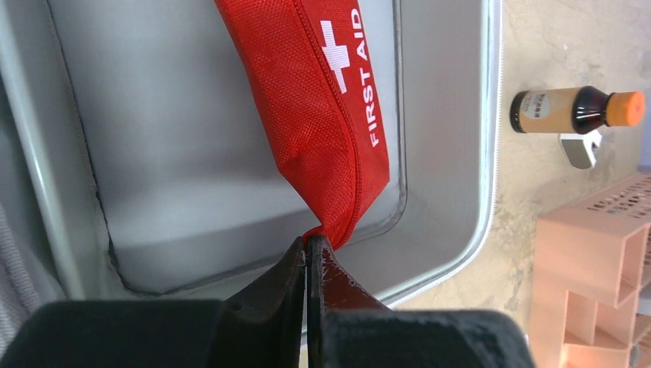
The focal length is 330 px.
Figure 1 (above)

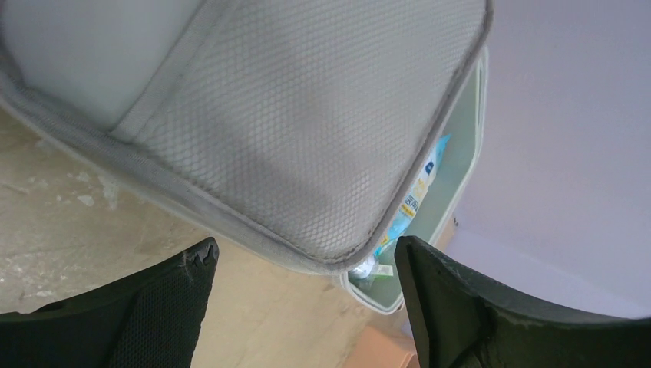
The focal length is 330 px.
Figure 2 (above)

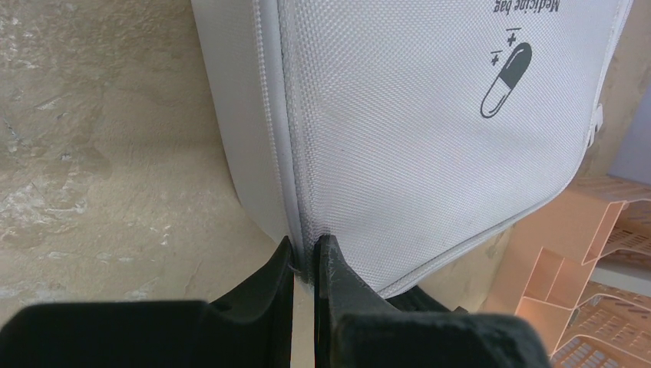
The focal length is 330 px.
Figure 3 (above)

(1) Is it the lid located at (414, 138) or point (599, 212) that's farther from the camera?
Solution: Comparing the lid located at (414, 138) with point (599, 212), the object at greater depth is point (599, 212).
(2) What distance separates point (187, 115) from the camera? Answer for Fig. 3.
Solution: Point (187, 115) sits 17.5 centimeters from the camera.
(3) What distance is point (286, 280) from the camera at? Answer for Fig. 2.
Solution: Relative to the camera, point (286, 280) sits at a depth of 34.6 centimeters.
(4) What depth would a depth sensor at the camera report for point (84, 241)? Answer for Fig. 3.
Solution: Looking through the camera, point (84, 241) is about 16.8 centimeters away.
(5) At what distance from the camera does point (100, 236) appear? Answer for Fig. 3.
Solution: From where the picture was taken, point (100, 236) is about 17.1 centimeters away.
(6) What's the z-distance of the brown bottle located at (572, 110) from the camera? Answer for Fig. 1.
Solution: Looking through the camera, the brown bottle located at (572, 110) is about 29.9 centimeters away.
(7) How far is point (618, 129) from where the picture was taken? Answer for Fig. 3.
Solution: The depth of point (618, 129) is 57.5 centimeters.
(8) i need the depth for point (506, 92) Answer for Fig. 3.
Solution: Point (506, 92) appears at a camera distance of 17.5 centimeters.
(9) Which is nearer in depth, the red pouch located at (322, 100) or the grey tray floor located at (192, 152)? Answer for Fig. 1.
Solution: Weighing the red pouch located at (322, 100) against the grey tray floor located at (192, 152) for camera distance, the nearer is the red pouch.
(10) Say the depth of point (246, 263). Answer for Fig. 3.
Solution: The distance between the lens and point (246, 263) is 22.9 centimeters.
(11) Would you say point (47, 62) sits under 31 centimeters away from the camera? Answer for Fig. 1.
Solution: yes
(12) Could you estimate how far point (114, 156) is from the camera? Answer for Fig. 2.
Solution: Along the camera's viewing axis, point (114, 156) is 13.5 centimeters out.
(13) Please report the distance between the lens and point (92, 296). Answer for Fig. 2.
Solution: The camera is separated from point (92, 296) by 8.4 centimeters.
